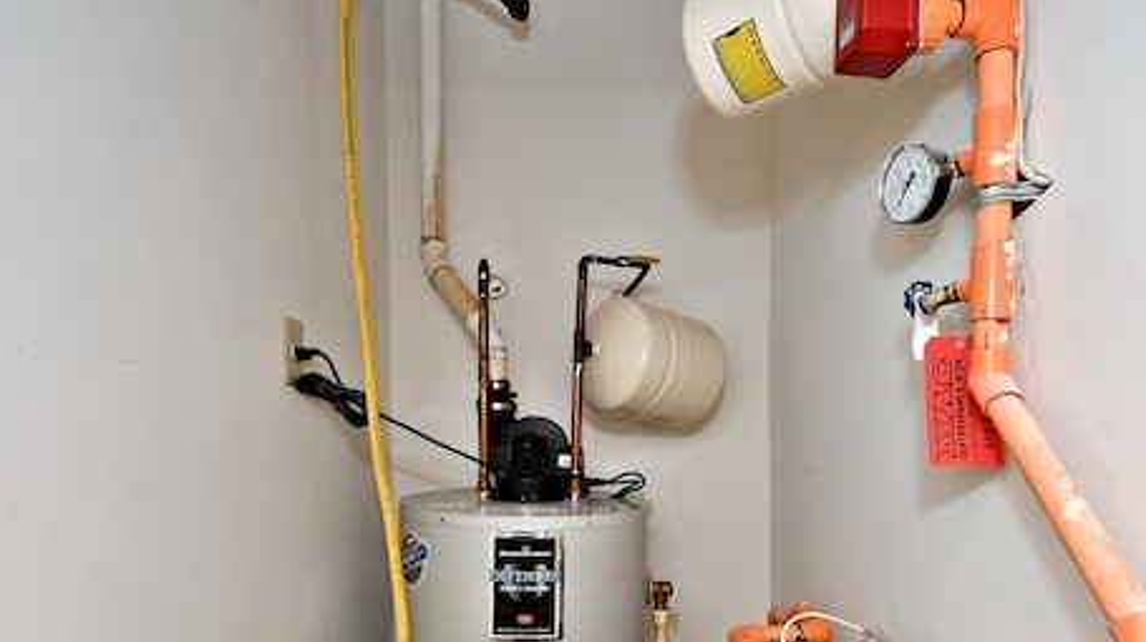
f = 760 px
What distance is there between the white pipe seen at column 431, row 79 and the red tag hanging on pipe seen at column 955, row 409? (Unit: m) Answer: The Euclidean distance from the white pipe seen at column 431, row 79 to the red tag hanging on pipe seen at column 955, row 409 measures 1.32 metres.
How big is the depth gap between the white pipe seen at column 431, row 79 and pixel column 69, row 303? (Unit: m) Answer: The additional distance from the camera to the white pipe seen at column 431, row 79, beyond pixel column 69, row 303, is 0.78 metres.
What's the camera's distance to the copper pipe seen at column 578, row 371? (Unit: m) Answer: The copper pipe seen at column 578, row 371 is at a depth of 1.51 metres.
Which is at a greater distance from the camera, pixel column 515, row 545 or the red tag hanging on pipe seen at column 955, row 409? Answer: Looking at pixel column 515, row 545 and the red tag hanging on pipe seen at column 955, row 409, the one further back is pixel column 515, row 545.
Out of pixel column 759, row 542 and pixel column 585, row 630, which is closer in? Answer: Between pixel column 759, row 542 and pixel column 585, row 630, the one closer to the camera is pixel column 585, row 630.
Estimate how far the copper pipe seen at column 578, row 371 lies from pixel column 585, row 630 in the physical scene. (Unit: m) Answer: The distance from pixel column 585, row 630 to the copper pipe seen at column 578, row 371 is 0.51 metres.
